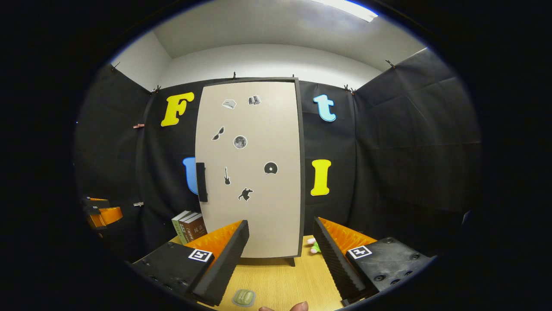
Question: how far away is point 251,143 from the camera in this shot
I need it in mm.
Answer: 448 millimeters

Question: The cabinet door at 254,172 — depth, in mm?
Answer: 445 millimeters

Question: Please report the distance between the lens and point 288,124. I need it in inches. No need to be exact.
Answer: 18 inches

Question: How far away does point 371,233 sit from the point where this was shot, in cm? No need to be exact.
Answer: 75 centimeters

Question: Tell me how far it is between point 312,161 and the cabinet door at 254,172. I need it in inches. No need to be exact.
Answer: 26 inches

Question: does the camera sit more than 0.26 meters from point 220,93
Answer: yes

